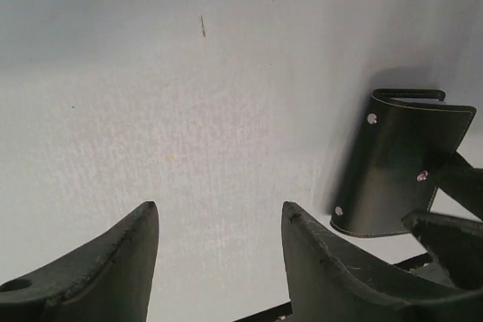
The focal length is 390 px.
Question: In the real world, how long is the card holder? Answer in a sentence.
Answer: I'd guess 4.5 inches.

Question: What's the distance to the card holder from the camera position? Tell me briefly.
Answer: Close to 9.8 inches.

